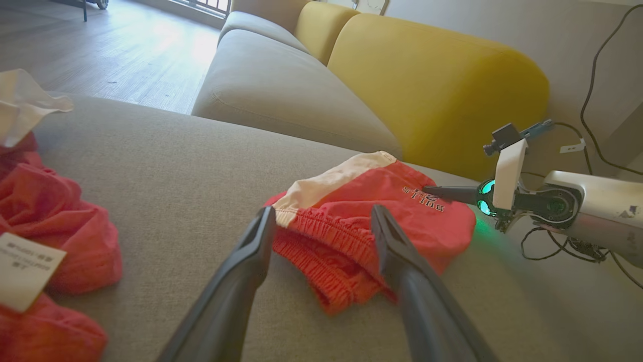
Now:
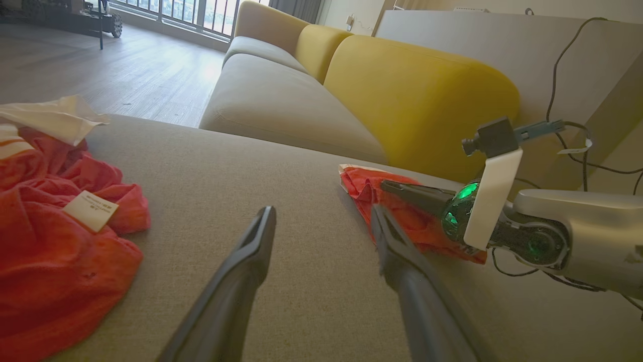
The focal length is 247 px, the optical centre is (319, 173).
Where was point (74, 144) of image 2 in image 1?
[7, 144]
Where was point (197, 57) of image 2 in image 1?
[190, 33]
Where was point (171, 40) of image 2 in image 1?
[161, 14]
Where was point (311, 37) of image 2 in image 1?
[313, 14]
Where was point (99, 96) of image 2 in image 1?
[81, 72]
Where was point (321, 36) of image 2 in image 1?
[325, 14]
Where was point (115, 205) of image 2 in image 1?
[61, 253]
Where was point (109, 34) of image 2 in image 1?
[94, 5]
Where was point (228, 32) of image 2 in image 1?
[223, 7]
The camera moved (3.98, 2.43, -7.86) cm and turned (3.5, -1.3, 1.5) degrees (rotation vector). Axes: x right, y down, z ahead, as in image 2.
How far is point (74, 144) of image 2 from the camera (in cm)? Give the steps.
Same point in image 1: (7, 144)
Lens distortion: too large to triangulate
Depth by eye ≈ 23.2 cm
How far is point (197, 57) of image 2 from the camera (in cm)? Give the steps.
Same point in image 1: (190, 33)
Lens distortion: small
Corrected for the turn = (190, 33) rotated by (-3.5, 1.3, -1.5) degrees = (198, 57)
Disparity in x = 198 - 197 = 1 px, too small to triangulate
Depth by eye ≈ 242.4 cm
